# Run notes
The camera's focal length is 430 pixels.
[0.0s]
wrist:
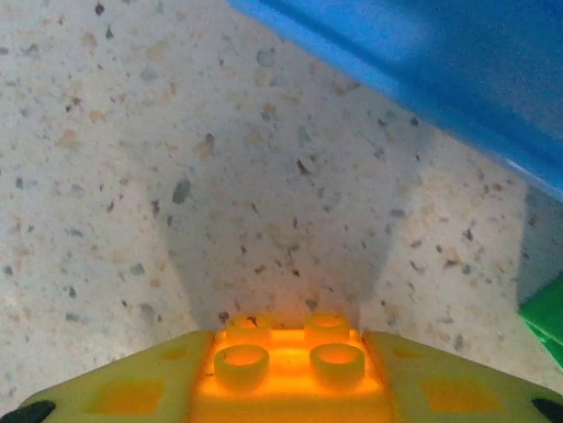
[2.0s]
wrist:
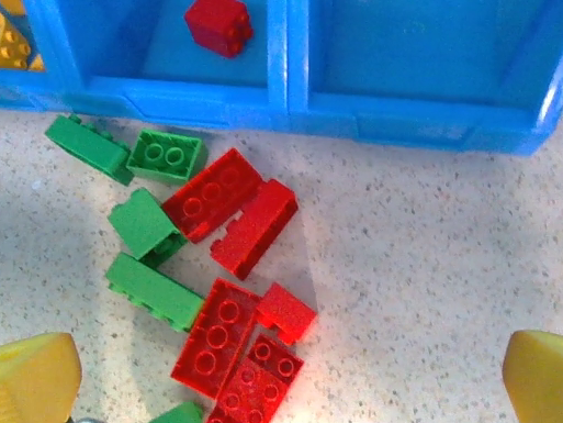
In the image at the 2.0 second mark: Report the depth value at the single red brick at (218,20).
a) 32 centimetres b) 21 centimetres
a)
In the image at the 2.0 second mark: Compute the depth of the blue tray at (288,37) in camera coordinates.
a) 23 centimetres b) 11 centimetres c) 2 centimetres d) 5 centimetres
a)
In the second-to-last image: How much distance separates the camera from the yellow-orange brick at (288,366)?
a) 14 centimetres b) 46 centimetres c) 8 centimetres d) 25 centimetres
c)
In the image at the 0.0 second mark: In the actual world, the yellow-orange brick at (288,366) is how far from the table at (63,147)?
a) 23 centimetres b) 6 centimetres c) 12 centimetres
b)
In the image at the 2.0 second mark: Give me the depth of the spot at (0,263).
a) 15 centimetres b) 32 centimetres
b)
